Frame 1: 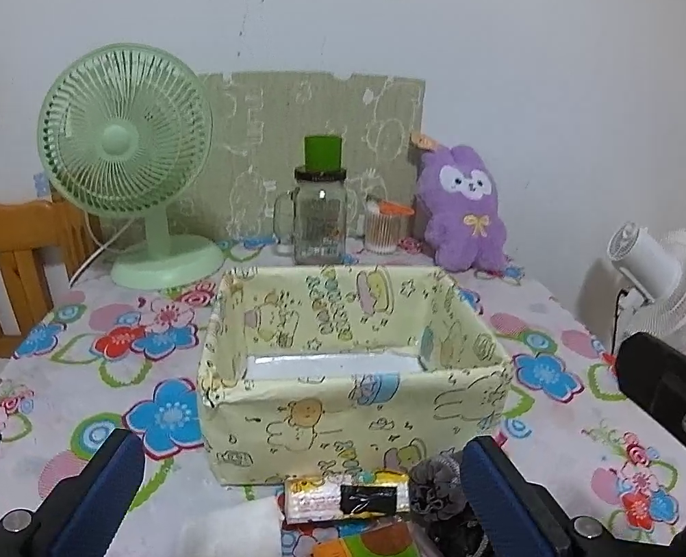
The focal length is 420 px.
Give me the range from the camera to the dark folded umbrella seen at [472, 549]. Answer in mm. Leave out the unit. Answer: 197
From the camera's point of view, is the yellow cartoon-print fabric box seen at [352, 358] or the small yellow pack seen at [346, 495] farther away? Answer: yellow cartoon-print fabric box
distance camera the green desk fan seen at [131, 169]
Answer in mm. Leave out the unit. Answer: 423
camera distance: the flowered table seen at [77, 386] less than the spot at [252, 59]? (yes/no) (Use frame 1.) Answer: yes
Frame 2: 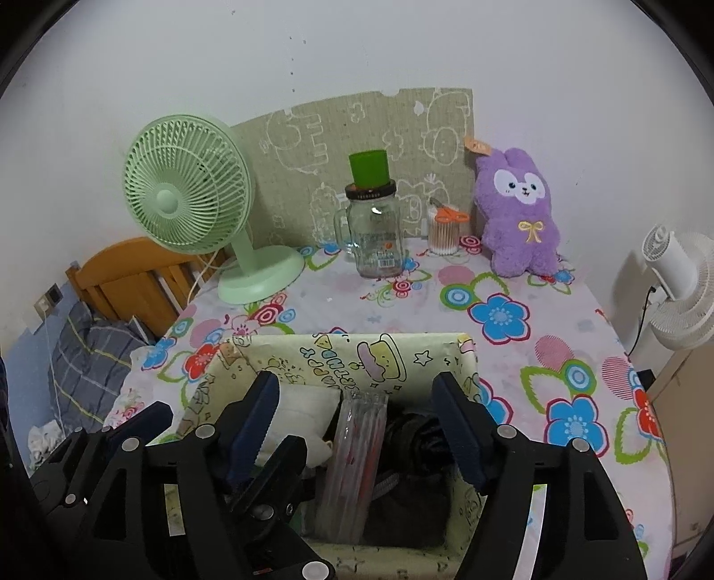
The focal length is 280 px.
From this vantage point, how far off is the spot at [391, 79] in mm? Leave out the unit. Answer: 336
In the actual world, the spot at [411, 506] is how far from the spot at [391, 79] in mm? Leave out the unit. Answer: 540
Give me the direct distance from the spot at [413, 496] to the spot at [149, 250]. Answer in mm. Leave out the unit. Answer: 786
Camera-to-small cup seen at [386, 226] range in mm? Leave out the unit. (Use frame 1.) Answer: 655
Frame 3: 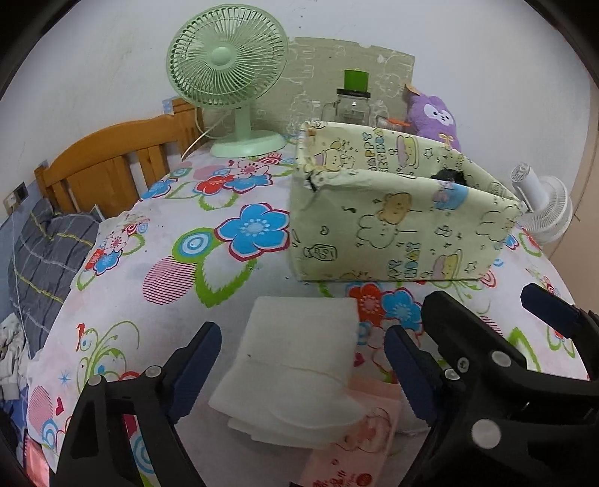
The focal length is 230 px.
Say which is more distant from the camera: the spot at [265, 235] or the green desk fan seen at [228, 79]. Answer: green desk fan seen at [228, 79]
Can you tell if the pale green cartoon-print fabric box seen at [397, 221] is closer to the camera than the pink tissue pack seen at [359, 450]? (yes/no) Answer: no
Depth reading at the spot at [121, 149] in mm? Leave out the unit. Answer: 492
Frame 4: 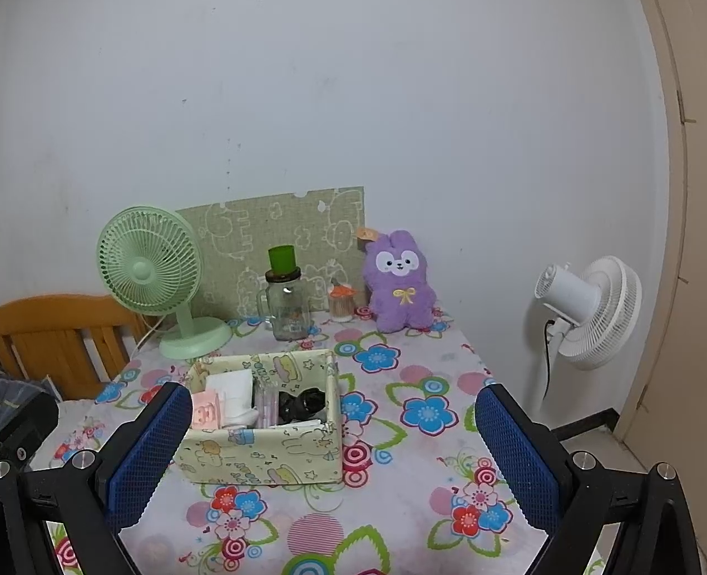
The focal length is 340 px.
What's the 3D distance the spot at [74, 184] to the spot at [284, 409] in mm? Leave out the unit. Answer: 809
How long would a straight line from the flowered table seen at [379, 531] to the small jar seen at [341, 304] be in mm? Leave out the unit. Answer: 504
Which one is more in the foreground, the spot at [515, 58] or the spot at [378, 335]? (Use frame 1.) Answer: spot at [378, 335]
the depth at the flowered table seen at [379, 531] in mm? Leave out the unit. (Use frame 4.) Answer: 284
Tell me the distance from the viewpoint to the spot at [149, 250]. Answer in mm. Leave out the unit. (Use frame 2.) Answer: 580
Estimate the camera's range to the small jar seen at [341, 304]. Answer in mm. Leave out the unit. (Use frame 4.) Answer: 738
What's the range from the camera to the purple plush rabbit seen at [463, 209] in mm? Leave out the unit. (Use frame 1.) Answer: 618
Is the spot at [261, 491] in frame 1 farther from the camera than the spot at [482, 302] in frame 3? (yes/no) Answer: yes
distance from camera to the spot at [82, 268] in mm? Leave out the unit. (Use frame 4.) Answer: 728
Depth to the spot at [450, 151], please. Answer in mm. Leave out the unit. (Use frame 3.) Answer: 221
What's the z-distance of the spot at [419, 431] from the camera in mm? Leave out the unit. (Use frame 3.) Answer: 102
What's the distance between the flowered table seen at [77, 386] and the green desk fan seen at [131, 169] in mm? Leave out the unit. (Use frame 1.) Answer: 246
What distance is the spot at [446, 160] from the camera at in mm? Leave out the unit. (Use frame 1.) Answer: 659
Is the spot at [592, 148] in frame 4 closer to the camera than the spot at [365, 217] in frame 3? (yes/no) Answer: no
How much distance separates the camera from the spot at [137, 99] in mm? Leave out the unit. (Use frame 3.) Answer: 416
